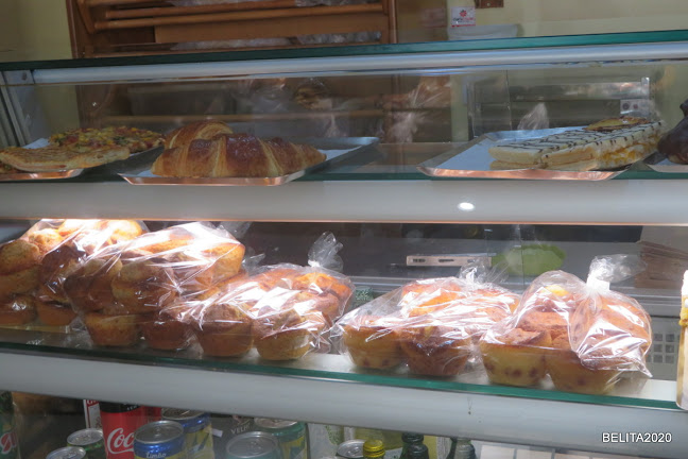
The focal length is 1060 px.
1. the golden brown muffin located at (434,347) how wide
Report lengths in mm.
73 mm
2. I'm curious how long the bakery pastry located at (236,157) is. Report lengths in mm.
170 mm
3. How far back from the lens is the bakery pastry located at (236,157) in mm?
1059 mm
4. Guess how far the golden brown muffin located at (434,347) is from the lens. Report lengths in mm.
1060 mm
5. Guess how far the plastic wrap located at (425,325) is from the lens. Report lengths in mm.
1085 mm
